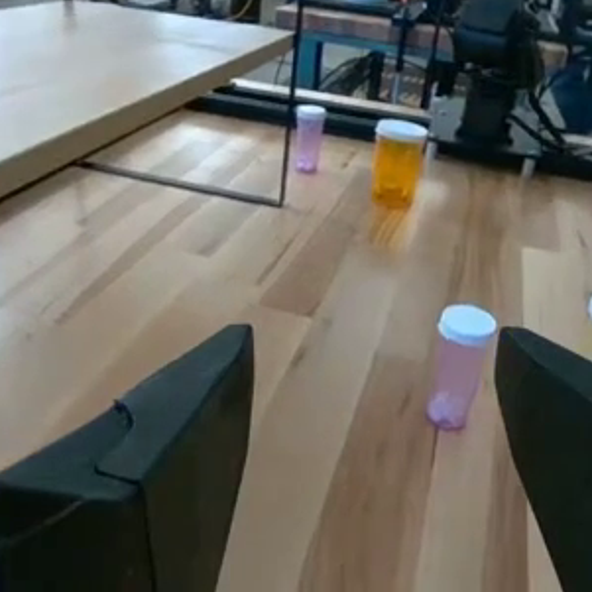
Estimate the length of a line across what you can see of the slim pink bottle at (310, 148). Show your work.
Physical size ~ 6.6 cm
Opposite edges: (310, 105), (310, 172)
Apparent size = 172 - 105 = 67 px
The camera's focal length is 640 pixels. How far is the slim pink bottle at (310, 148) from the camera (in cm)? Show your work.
Distance = focal length * physical size / apparent size = 640 * 6.6 / 67 = 63.0 cm
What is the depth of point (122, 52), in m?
0.37
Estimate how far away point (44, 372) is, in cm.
33.6
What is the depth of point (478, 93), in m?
0.70
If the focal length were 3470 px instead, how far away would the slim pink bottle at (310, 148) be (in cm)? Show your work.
Distance = focal length * physical size / apparent size = 3470 * 6.6 / 67 = 341.8 cm
